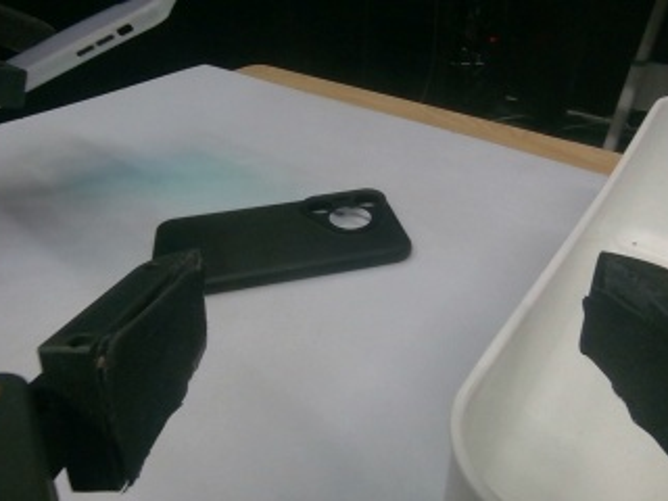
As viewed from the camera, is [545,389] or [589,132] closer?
[545,389]

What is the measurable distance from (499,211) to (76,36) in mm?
296

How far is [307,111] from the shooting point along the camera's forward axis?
1.637ft

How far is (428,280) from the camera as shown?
277 millimetres

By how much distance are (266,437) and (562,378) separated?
0.142 meters

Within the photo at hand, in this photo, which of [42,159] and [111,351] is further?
[42,159]

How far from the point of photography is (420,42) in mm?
1455

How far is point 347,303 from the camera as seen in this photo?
26.4 centimetres

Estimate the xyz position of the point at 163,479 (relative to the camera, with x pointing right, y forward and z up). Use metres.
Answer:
(-0.070, 0.188, -0.094)

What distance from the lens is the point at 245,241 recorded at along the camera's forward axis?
0.299 m

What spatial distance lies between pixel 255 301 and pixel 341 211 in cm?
9.7

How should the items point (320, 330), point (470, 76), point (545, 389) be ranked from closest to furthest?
1. point (545, 389)
2. point (320, 330)
3. point (470, 76)

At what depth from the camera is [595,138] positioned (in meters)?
1.767

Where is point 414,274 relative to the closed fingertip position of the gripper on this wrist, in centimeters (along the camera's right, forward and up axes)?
(3.8, 17.0, -0.9)

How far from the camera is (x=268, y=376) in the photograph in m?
0.226

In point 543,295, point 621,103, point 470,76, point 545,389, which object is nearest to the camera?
point 543,295

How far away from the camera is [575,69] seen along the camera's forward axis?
1.483m

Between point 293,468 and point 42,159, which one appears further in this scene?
point 42,159

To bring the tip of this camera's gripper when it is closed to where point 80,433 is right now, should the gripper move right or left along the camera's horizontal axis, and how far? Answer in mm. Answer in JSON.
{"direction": "left", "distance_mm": 48}

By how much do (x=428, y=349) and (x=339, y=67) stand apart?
1495 mm

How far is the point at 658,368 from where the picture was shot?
0.072 m

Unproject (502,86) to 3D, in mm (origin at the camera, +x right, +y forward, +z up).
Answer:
(761, 2021, 741)

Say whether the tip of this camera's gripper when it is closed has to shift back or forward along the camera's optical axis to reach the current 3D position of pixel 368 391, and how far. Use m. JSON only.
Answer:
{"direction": "forward", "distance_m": 0.105}

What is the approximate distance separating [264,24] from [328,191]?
1.336 m

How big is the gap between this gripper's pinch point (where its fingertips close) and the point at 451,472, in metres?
0.047

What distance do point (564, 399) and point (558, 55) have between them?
1710 mm

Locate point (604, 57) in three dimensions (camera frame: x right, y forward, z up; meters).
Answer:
(0.988, 1.614, 0.706)
